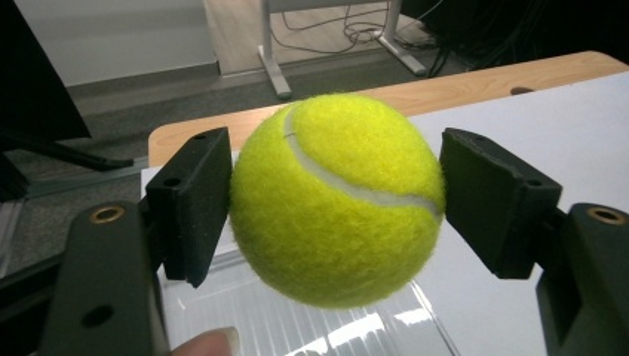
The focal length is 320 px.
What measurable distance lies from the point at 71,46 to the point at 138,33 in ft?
0.990

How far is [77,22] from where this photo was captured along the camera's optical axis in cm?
143.3

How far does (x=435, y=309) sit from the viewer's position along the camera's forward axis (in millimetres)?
244

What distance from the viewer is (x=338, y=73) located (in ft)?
5.978

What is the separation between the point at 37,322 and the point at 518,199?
101 mm

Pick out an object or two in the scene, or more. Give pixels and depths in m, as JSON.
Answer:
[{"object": "ball", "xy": [334, 200], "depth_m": 0.066}]

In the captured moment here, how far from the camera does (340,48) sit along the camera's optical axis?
2.043 meters

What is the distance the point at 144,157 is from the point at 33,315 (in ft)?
4.585

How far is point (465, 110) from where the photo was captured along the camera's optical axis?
0.428 metres

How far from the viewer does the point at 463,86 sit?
511mm

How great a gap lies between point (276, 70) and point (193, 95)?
0.453m

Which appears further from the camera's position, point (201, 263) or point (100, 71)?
point (100, 71)

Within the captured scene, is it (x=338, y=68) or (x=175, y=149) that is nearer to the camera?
(x=175, y=149)

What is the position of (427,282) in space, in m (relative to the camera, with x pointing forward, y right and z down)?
(0.258, 0.091, 0.084)

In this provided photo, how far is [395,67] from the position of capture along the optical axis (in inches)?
74.89

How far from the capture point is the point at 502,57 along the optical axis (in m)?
1.491

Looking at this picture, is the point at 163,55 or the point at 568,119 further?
the point at 163,55

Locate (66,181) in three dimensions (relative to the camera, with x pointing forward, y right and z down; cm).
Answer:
(118.9, -92.6, 1.3)
